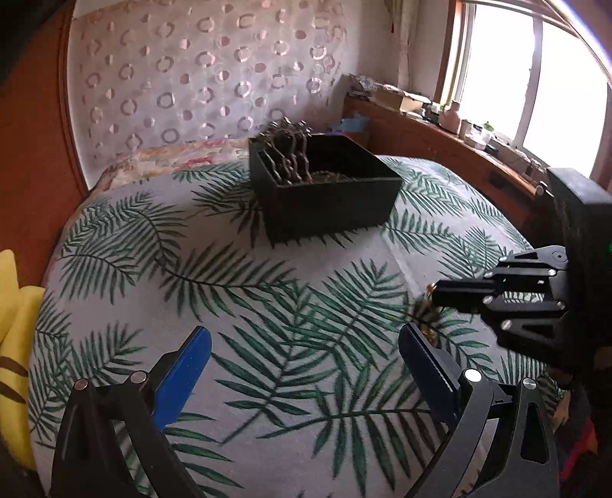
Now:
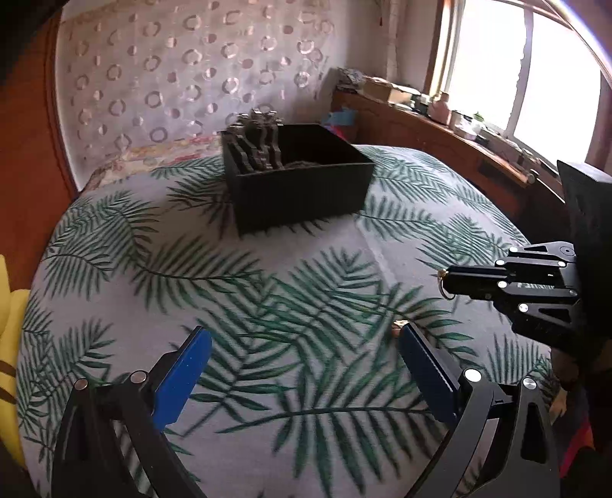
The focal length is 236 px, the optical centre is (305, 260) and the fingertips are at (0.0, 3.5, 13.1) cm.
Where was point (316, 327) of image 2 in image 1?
[350, 335]
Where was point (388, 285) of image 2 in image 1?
[414, 295]
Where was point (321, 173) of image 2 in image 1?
[352, 187]
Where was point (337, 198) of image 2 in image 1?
[365, 211]
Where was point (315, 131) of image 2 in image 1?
[341, 142]
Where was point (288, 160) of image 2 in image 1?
[313, 170]
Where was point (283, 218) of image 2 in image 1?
[313, 228]
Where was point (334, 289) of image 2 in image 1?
[365, 299]
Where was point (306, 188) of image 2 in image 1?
[339, 201]
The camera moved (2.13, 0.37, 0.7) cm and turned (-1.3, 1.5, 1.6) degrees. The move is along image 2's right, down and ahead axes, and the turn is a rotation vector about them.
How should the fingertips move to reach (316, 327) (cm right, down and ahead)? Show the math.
In image 1: (350, 335)
Lens distortion: too large to triangulate
Depth ≈ 14.7 cm
Right of the camera = (x − centre x) × depth ÷ focal length = (316 − 305) × 14.7 ÷ 236 = 0.7 cm
Down from the camera = (y − centre y) × depth ÷ focal length = (327 − 260) × 14.7 ÷ 236 = 4.2 cm
From the fingertips = (right, down, depth) − fingertips = (0.7, 4.2, 14.7) − (0.0, 3.5, 13.1) = (0.7, 0.7, 1.6) cm
Would closing now pinch that exact spot? maybe
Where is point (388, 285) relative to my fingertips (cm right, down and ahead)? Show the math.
In image 1: (414, 295)
Lens distortion: too large to triangulate
Depth ≈ 17.7 cm
Right of the camera ≈ 6.6 cm
Down from the camera ≈ 1.9 cm
From the fingertips = (right, down, depth) − fingertips = (6.6, 1.9, 17.7) − (0.0, 3.5, 13.1) = (6.6, -1.6, 4.6) cm
Would closing now pinch that exact spot? no
